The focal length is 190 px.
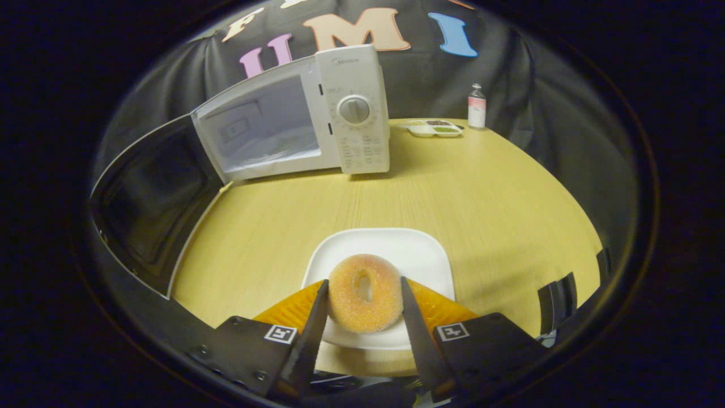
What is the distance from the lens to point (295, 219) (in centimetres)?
25.2

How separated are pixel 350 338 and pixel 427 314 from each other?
0.080 meters

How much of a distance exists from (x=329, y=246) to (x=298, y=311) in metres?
0.111

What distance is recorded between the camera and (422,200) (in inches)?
9.67

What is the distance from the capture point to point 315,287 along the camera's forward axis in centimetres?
12.6

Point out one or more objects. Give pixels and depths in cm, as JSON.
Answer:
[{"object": "counter", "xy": [481, 192], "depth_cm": 24.2}, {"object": "microwave", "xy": [317, 113], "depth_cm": 25.5}, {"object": "white plate", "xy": [416, 255], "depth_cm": 17.6}]

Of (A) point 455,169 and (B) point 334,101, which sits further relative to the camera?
(A) point 455,169

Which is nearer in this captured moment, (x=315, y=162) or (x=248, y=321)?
(x=248, y=321)

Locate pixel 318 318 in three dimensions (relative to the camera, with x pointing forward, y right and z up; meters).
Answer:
(0.091, -0.028, -0.077)

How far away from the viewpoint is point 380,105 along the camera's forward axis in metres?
0.210

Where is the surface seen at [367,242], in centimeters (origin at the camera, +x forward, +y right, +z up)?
(19.9, 0.4, -4.3)

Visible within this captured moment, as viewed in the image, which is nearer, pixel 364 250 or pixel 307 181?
pixel 364 250

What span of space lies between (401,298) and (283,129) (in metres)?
0.393

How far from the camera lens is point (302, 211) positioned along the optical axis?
26.3 centimetres

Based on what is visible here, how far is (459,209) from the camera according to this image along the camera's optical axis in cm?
22.2

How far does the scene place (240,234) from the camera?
242 millimetres

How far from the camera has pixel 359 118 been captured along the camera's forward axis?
0.727 feet

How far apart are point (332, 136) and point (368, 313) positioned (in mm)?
285
